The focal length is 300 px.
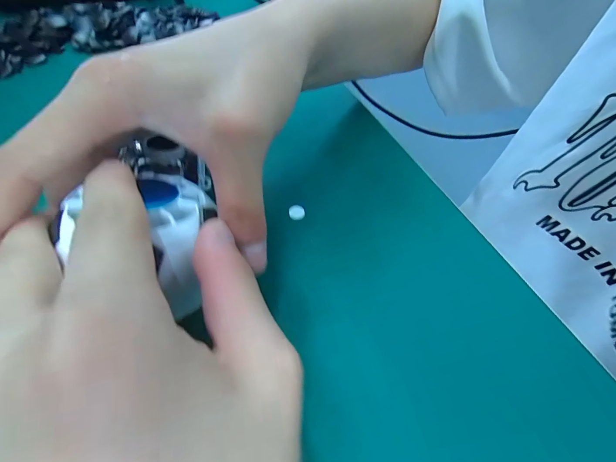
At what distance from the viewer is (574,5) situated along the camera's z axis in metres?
0.18

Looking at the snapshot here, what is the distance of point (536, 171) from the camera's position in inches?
7.75

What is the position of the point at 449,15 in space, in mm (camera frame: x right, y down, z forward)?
(106, -162, 226)

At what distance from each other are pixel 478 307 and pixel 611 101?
12.9cm

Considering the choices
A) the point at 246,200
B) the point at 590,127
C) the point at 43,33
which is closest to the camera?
the point at 246,200

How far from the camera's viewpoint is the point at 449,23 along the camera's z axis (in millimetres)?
228

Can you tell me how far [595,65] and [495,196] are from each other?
3.93 inches

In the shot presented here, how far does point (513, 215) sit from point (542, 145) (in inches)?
2.03

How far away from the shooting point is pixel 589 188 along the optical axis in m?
0.18

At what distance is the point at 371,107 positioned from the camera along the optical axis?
0.41m

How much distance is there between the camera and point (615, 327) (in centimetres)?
18.1

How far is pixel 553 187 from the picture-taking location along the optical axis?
19.2 centimetres

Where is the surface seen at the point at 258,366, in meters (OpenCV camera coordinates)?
(-0.013, 0.034, 0.076)

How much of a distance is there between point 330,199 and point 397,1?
0.15 meters

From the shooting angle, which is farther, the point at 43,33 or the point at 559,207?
the point at 43,33

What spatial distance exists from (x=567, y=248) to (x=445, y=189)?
27.1cm

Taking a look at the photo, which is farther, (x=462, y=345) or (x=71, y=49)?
(x=71, y=49)

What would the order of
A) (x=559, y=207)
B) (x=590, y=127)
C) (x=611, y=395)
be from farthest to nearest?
(x=559, y=207), (x=590, y=127), (x=611, y=395)

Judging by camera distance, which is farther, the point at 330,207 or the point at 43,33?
the point at 43,33

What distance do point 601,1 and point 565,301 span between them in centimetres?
19.0

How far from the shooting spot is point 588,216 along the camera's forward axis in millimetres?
194

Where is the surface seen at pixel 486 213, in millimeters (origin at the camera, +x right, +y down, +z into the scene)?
(152, -15, 256)

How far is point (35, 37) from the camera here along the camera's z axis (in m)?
0.29
